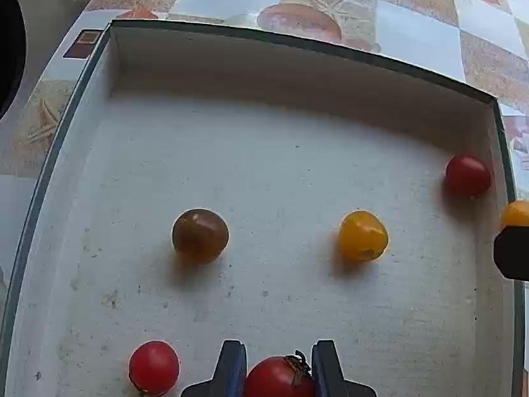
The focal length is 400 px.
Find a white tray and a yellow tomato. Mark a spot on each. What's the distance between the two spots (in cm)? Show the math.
White tray: at (280, 134), depth ≈ 19.2 cm
Yellow tomato: at (363, 238), depth ≈ 16.4 cm
Gap in the image plane ≈ 6.3 cm
Depth gap = 19.2 − 16.4 = 2.8 cm
Straight-line distance = √(gap in the image plane² + depth gap²) = √(6.3² + 2.8²) = 6.9 cm
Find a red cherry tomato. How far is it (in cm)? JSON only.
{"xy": [280, 387], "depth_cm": 11.4}
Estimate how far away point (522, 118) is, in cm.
22.9
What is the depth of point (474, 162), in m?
0.18
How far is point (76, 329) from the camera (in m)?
0.15
